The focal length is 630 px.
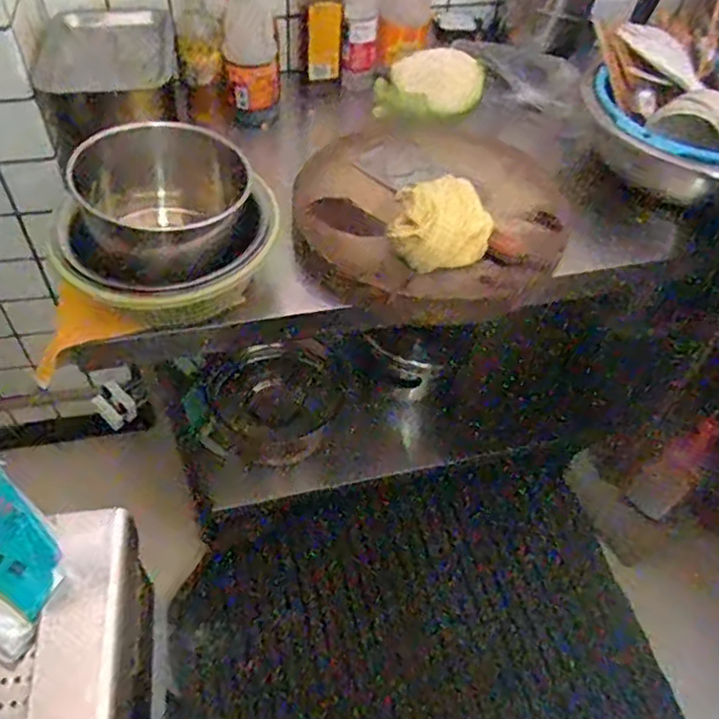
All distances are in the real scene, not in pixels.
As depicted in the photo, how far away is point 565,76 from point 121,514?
107.6cm

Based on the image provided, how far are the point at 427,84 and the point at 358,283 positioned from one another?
1.405ft

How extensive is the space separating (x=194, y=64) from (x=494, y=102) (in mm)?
552

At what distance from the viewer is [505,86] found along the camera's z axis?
1149 millimetres

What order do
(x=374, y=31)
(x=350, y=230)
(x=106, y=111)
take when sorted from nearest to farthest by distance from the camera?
(x=350, y=230), (x=106, y=111), (x=374, y=31)

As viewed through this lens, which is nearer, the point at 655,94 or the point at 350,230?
the point at 350,230

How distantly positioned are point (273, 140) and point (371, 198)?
306 mm

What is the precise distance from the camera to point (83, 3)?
103.9 cm

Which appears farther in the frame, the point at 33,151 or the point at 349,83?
the point at 349,83

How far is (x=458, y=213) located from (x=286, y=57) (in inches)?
23.99

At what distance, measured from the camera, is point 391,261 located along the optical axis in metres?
0.81

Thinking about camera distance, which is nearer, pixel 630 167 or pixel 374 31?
pixel 630 167

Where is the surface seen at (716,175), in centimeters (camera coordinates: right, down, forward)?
(49.7, -25.8, 90.4)

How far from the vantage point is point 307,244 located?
2.754 ft

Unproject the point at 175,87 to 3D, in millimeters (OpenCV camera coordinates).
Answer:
(-302, -446, 1008)

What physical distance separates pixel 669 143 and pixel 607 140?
94 millimetres

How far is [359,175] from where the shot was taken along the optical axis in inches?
36.79

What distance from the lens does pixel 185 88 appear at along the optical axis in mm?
1016

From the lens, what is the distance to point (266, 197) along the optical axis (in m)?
0.81

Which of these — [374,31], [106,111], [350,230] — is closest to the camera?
[350,230]

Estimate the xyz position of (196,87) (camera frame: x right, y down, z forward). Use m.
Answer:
(-0.270, -0.451, 1.021)

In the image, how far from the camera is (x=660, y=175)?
0.95 metres

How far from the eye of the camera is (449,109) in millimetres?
1067
